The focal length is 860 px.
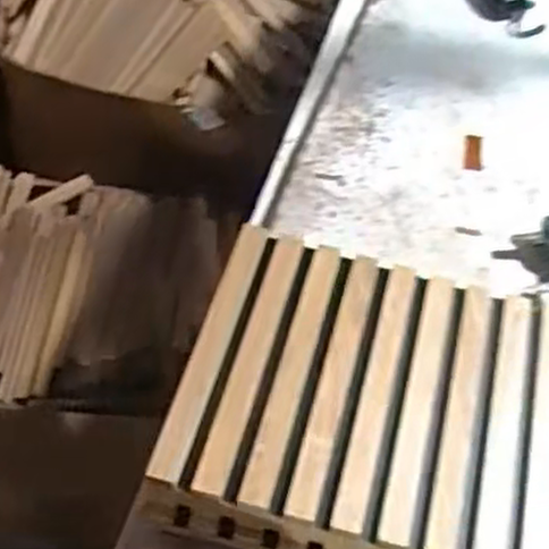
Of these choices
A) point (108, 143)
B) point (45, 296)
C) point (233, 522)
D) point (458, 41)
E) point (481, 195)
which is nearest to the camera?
point (233, 522)

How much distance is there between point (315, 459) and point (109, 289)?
25.40 inches

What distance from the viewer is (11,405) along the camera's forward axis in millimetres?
1069

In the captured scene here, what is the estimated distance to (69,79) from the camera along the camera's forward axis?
1.237 metres

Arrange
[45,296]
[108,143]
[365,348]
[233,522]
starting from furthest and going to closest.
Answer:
1. [108,143]
2. [45,296]
3. [365,348]
4. [233,522]

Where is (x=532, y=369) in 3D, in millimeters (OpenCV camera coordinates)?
(202, 74, 664)

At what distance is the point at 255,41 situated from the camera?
50.29 inches

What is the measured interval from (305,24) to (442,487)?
89.9 cm

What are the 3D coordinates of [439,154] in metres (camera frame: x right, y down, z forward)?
(0.167, -0.121, 0.858)

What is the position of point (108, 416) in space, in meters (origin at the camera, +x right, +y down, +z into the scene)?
(-0.203, 0.175, 1.071)

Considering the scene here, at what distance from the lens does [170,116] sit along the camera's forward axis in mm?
1217

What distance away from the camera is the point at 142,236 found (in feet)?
3.893

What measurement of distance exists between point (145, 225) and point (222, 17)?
1.075 feet

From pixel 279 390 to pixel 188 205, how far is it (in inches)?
23.07

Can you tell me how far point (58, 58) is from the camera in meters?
1.256

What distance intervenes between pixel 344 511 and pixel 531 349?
21.2cm

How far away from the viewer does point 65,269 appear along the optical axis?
3.865ft

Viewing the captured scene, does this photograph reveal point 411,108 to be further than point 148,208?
No

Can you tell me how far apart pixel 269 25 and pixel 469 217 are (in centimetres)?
60.1

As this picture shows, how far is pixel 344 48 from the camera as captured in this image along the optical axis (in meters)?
0.950

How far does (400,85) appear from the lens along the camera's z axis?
0.920 metres

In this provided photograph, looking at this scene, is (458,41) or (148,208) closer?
(458,41)

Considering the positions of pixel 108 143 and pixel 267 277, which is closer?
pixel 267 277
